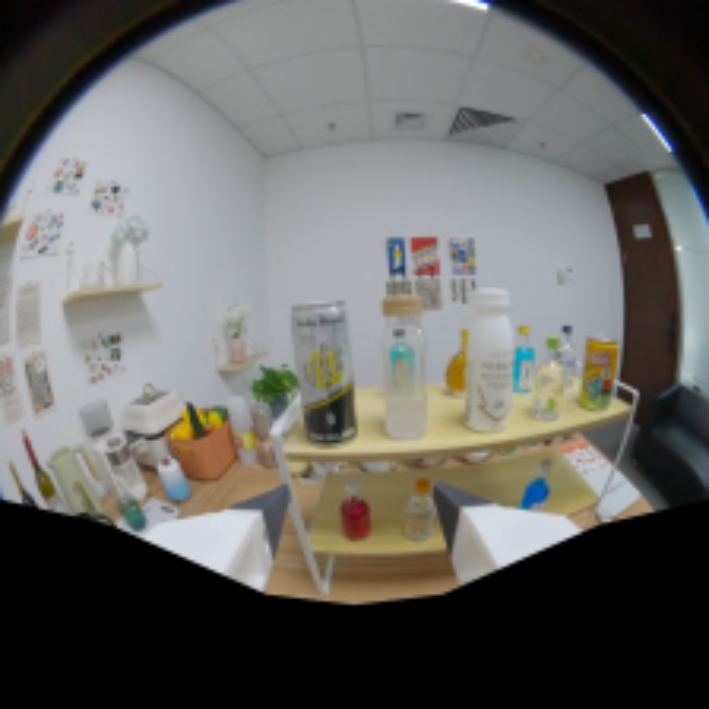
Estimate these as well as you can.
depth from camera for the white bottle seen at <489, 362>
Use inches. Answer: 9.7 in
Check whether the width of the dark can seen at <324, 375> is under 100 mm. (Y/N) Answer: Y
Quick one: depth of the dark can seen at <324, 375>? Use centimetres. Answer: 25.5 cm
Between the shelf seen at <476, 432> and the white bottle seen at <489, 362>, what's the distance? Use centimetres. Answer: 8.0 cm
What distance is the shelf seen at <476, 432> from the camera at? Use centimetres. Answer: 27.2 cm
